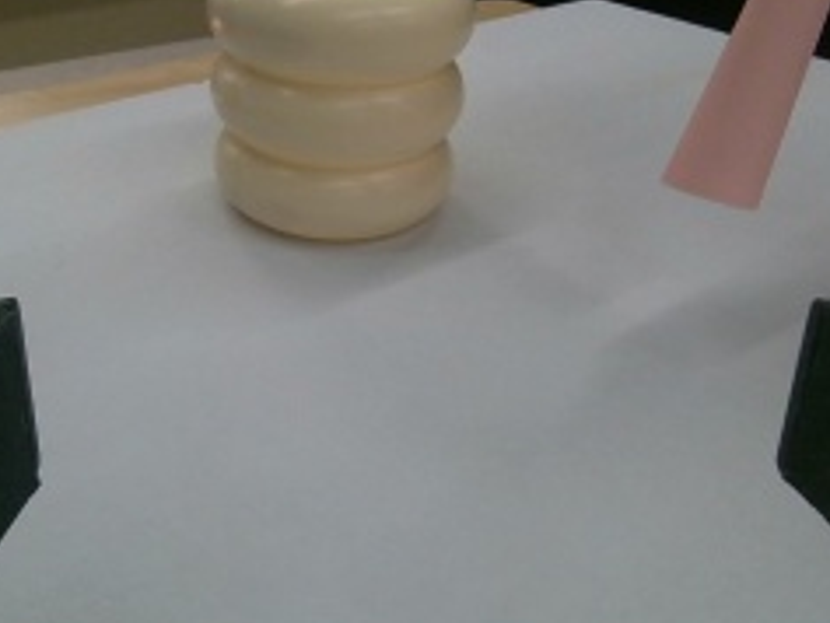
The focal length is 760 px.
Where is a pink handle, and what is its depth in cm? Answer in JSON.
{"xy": [726, 155], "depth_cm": 23.7}
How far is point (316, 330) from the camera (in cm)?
26.2
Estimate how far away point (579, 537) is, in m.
0.195
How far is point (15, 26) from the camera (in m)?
1.431
